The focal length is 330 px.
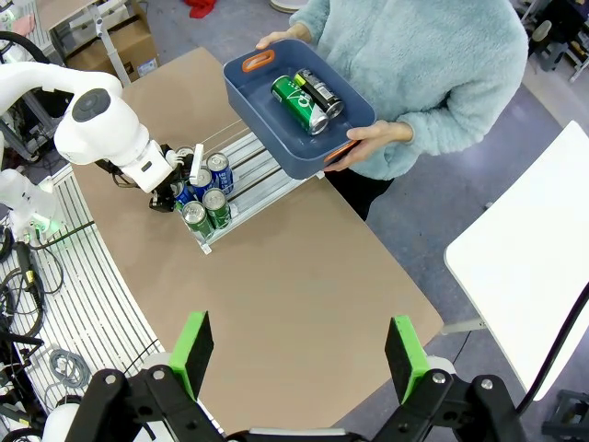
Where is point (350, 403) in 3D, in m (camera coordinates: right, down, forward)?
(0.136, 0.414, 0.704)

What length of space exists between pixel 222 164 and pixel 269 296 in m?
0.328

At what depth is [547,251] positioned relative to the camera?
865 mm

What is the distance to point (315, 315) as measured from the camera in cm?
76.9

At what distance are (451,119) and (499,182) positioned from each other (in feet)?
5.778

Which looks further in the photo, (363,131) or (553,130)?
(553,130)

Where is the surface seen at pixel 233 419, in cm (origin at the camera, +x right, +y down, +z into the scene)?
(-14.0, 44.4, 67.8)

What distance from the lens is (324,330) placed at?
2.492ft

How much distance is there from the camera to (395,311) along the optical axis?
78.2 cm

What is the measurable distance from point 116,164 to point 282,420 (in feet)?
2.135

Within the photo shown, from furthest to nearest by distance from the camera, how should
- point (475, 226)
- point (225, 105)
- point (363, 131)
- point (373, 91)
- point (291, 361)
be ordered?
point (225, 105) > point (475, 226) > point (291, 361) > point (373, 91) > point (363, 131)

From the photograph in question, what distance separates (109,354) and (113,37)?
2010 mm

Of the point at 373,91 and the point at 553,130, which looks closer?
the point at 373,91

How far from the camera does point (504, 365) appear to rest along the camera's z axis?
159.3cm

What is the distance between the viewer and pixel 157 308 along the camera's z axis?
0.751m

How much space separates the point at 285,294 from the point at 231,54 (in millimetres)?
2030

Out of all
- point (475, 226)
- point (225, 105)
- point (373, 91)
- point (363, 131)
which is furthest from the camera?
point (225, 105)

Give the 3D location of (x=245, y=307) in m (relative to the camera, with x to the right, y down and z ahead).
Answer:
(-0.114, 0.184, 0.766)

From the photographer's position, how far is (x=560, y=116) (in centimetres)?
234.3

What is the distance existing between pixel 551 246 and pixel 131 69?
2515 mm

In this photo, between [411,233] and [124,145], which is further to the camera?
[411,233]

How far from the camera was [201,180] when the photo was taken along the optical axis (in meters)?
0.710

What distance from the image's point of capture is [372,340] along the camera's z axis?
2.482 feet
